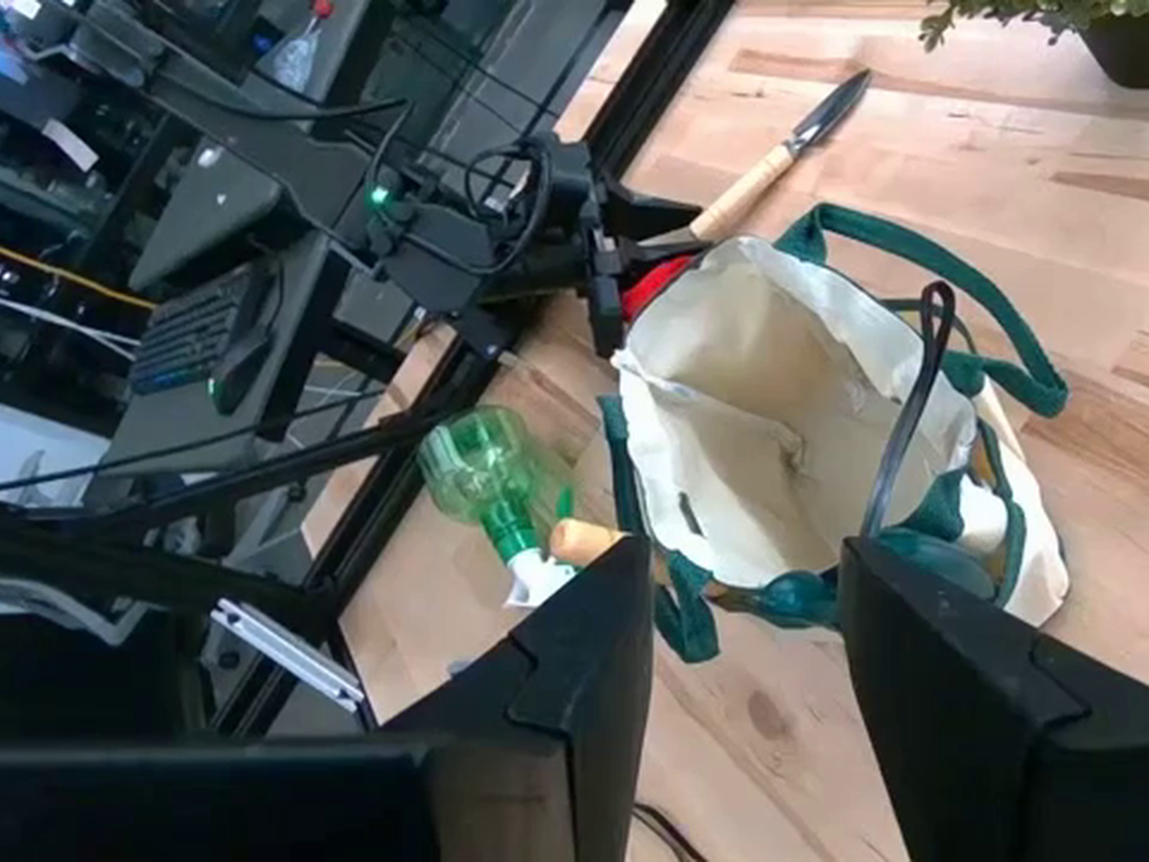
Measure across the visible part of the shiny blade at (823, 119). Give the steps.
Real size ≈ 8.0 cm
Endpoints: (791, 152), (870, 72)
Apparent size = sqrt((870 - 791)^2 + (152 - 72)^2) = 112 px
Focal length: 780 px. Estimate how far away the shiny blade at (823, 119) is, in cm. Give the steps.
Distance = focal length * real size / apparent size = 780 * 8.0 / 112 = 55.7 cm
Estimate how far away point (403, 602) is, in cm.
70.2
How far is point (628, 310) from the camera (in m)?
0.547
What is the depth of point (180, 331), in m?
1.220
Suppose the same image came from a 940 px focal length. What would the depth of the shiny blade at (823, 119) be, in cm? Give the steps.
Distance = focal length * real size / apparent size = 940 * 8.0 / 112 = 67.1 cm
